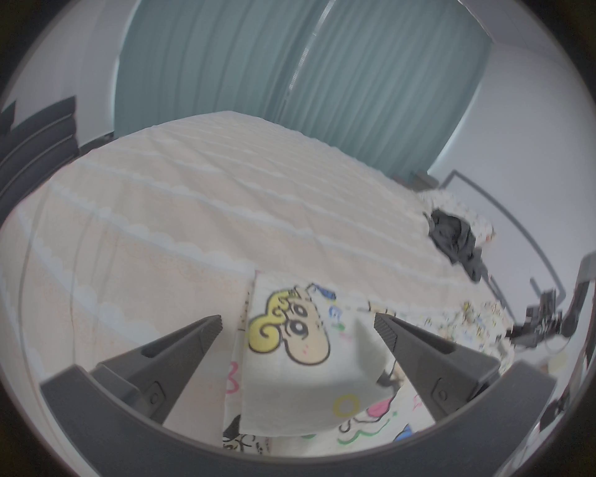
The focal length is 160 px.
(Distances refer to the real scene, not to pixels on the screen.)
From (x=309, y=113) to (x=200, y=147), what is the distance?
45.17 inches

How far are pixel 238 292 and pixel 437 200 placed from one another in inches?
60.85

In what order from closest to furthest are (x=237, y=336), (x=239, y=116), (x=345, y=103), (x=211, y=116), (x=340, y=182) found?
(x=237, y=336), (x=340, y=182), (x=211, y=116), (x=239, y=116), (x=345, y=103)

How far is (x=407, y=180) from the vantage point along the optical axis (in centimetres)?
155.1

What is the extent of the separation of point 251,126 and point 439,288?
0.86 m

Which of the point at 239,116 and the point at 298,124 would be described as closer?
the point at 239,116

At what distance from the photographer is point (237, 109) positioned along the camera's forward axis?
1009mm

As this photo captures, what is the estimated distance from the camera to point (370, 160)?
136.6 centimetres

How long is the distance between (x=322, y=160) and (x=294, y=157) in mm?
172

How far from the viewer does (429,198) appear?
1078 mm

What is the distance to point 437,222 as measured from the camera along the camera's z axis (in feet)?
1.83

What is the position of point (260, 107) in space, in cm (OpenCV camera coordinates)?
(-28.4, -100.7, 101.7)

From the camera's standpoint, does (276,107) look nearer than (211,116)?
No

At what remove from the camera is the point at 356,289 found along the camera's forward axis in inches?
6.31

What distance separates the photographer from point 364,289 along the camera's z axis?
16.5 cm

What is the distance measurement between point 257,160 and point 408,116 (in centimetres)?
160.5

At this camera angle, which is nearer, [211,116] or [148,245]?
[148,245]

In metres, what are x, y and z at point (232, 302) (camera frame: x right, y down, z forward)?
(-0.049, 0.048, 0.112)

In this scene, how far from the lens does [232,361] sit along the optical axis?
8.3 centimetres

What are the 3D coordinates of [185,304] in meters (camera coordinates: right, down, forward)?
(-0.079, 0.047, 0.095)

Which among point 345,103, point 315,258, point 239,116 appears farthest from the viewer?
point 345,103

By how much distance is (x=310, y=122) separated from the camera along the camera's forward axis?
1115mm

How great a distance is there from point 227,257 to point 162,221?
0.08 m
